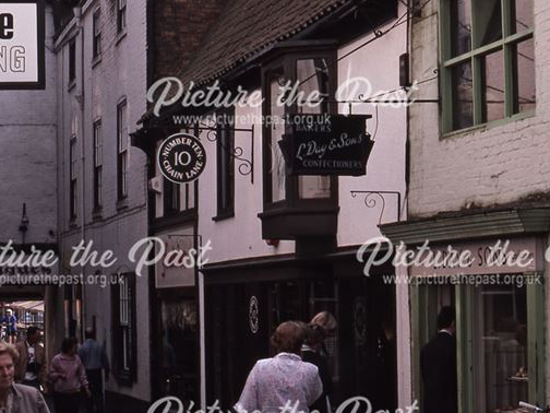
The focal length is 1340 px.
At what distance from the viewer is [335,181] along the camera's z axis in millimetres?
16600

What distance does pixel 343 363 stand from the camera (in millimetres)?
16631

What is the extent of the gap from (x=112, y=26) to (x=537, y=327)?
69.0ft

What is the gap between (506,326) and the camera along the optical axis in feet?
40.7

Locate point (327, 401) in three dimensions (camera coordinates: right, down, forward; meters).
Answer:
(0.53, 1.95, 13.33)

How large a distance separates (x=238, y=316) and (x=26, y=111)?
18.5 m

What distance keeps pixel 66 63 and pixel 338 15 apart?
2221cm

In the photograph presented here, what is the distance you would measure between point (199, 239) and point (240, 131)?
363 cm

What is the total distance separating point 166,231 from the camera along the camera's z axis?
85.8 feet

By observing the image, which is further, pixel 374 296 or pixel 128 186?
pixel 128 186

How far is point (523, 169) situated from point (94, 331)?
2134 cm

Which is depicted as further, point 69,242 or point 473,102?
point 69,242

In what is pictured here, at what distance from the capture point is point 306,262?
17404 mm

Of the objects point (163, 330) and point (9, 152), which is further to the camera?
point (9, 152)

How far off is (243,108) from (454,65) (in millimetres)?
7547

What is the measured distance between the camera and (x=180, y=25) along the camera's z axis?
2727 centimetres

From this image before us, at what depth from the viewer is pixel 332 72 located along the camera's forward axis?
16719 millimetres

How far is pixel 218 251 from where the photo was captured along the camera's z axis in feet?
73.5

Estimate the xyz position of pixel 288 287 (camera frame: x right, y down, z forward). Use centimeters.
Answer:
(19, 115, 1895)

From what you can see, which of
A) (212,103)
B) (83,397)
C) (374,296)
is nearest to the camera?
(374,296)

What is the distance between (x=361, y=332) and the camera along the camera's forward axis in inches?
631

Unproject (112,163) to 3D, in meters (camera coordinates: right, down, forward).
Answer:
(-3.71, -0.99, 30.80)

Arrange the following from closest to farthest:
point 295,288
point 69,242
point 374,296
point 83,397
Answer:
point 374,296 < point 295,288 < point 83,397 < point 69,242
